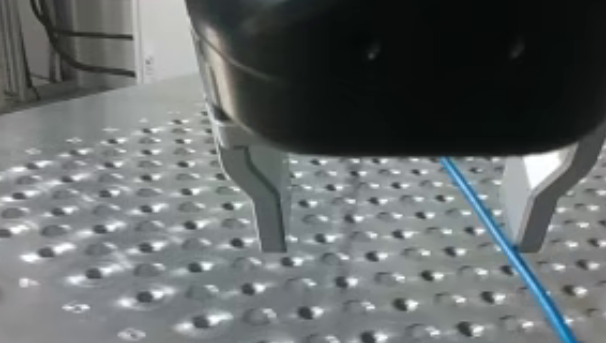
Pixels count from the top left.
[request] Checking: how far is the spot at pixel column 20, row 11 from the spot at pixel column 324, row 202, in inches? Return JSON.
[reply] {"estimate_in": 74.3}
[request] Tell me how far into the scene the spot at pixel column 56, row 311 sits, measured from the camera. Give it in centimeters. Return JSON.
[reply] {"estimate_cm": 17.5}
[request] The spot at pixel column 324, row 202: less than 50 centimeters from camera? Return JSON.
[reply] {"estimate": true}
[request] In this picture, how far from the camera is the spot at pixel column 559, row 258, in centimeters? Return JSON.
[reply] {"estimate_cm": 21.6}
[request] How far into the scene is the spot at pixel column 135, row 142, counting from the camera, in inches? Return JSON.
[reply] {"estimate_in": 11.6}
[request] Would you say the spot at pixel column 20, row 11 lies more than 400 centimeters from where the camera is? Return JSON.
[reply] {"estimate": false}
